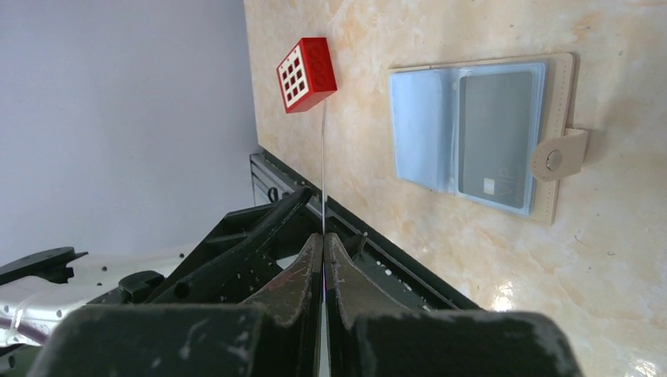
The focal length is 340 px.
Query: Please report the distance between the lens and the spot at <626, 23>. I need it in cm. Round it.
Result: 16 cm
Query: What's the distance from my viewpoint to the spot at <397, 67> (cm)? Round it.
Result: 30 cm
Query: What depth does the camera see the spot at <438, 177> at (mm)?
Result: 279 mm
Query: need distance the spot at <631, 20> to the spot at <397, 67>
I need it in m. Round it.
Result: 0.17 m
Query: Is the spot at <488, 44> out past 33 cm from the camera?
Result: no
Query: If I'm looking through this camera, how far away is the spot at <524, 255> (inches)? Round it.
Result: 9 in
